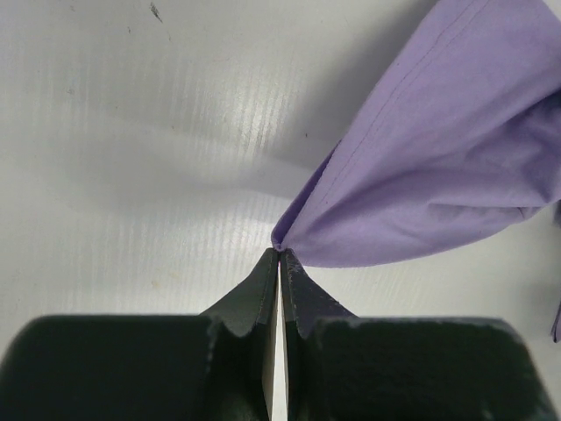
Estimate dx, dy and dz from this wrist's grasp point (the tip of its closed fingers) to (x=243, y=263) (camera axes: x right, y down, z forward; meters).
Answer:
(-0.017, 0.007, 0.047)

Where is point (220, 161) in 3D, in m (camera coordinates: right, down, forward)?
(-0.028, -0.030, 0.174)

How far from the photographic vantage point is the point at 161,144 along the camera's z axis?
6.48 inches

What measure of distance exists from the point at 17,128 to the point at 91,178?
0.115ft

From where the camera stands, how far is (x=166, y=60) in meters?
0.153

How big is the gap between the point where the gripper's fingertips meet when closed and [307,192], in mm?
34

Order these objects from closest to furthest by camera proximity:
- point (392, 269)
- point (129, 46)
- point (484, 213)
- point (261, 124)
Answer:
point (129, 46)
point (261, 124)
point (484, 213)
point (392, 269)

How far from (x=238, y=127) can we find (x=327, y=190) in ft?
0.176

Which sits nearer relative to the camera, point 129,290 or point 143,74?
point 143,74

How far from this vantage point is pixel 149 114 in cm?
15.9

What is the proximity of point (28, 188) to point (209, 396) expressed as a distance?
16.8 centimetres

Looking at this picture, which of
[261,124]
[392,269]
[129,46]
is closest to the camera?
[129,46]

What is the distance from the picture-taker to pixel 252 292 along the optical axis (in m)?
0.094

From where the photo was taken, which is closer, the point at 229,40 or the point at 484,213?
the point at 229,40

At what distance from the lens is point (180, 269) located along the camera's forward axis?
0.621ft

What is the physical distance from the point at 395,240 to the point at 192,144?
122 mm

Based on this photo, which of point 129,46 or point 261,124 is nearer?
point 129,46

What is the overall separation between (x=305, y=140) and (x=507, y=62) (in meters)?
0.110

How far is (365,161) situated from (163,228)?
0.108 m

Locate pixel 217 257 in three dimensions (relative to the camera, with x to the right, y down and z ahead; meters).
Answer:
(-0.032, 0.020, 0.192)

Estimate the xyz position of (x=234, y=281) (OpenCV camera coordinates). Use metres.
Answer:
(-0.024, 0.034, 0.199)

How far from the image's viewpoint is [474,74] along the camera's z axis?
17.0 centimetres

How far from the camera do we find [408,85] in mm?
163

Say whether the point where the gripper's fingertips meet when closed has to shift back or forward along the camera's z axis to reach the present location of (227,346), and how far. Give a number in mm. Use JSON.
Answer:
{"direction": "back", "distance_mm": 110}

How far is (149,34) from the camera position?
0.148 metres

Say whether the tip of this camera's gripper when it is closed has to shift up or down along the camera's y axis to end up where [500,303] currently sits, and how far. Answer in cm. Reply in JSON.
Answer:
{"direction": "down", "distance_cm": 4.3}

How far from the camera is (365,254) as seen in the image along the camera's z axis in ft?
0.637
